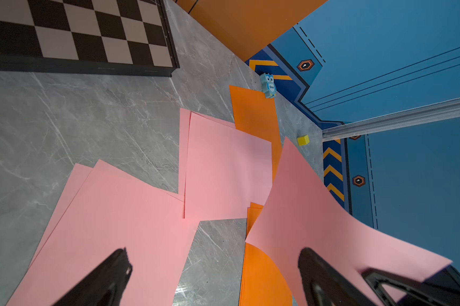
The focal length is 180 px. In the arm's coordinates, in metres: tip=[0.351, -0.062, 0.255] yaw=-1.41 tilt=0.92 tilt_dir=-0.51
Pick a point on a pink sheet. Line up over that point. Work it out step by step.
Pink sheet: at (120, 212)
Where the gripper would land: (117, 217)
Error right in the picture ≈ 0.002 m
Error up in the picture ≈ 0.008 m
Picture right, in the arm's axes = (cos(yaw), sin(yaw)) = (cos(-1.41), sin(-1.41)) = (0.160, -0.987)
Picture up, in the arm's axes = (-sin(yaw), cos(yaw)) = (0.987, 0.160)
Move = error right * picture right + error up * picture up = 0.002 * (0.160, -0.987) + 0.008 * (0.987, 0.160) = (0.008, -0.001) m
New position = tip + move = (0.351, -0.062) + (0.008, -0.001) = (0.359, -0.063) m
Length of the move = sqrt(0.008^2 + (-0.001)^2) = 0.008 m
Already lined up (within 0.02 m)? 0.008 < 0.02, so yes
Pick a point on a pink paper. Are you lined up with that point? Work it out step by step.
Pink paper: at (228, 156)
Where the gripper would land: (117, 217)
Error right in the picture ≈ 0.232 m
Error up in the picture ≈ 0.119 m
Picture right, in the arm's axes = (cos(yaw), sin(yaw)) = (cos(-1.41), sin(-1.41)) = (0.160, -0.987)
Picture up, in the arm's axes = (-sin(yaw), cos(yaw)) = (0.987, 0.160)
Move = error right * picture right + error up * picture up = 0.232 * (0.160, -0.987) + 0.119 * (0.987, 0.160) = (0.155, -0.210) m
New position = tip + move = (0.351, -0.062) + (0.155, -0.210) = (0.506, -0.272) m
Length of the move = sqrt(0.155^2 + (-0.210)^2) = 0.261 m
Lined up (within 0.02 m)? 0.261 >= 0.02, so no
